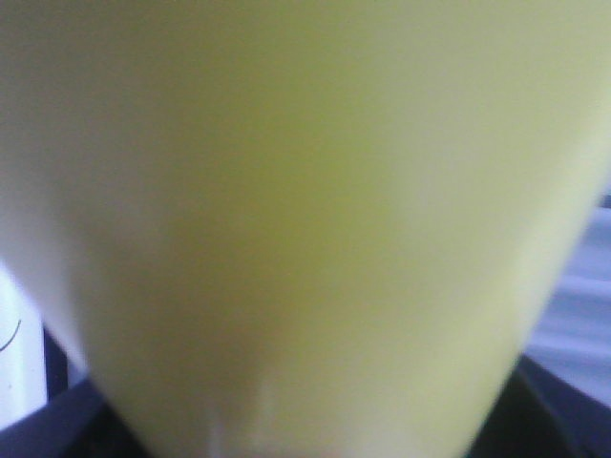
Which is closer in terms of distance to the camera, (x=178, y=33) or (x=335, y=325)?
(x=178, y=33)

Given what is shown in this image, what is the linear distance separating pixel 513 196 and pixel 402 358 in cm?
2.7

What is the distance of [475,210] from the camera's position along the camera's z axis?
6.0cm

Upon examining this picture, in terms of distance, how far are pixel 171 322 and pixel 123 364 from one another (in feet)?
0.039

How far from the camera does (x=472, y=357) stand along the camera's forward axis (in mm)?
74

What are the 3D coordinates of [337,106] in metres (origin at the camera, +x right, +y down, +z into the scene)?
(0.004, -0.011, 0.047)

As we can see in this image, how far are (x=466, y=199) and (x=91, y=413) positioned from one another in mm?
58

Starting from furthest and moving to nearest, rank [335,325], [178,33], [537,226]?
[537,226] → [335,325] → [178,33]

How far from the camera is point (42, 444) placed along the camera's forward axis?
0.061 metres

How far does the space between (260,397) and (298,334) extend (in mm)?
12

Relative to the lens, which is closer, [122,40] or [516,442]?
[122,40]

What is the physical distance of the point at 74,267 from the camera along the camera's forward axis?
6.3 cm

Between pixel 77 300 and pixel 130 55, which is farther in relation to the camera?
pixel 77 300

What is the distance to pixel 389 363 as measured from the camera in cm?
6.5

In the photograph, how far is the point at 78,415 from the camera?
65mm

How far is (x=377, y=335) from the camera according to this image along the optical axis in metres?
0.063

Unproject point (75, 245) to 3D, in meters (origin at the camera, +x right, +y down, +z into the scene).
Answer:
(-0.029, 0.003, 0.060)

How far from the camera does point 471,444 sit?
8.2cm

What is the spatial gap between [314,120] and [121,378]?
4.7 centimetres

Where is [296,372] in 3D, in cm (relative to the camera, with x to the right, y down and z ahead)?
(-0.1, 2.1, 6.3)

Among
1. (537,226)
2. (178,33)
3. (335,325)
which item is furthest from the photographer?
(537,226)

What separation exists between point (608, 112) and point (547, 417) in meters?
0.043

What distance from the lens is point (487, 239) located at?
6.5 centimetres
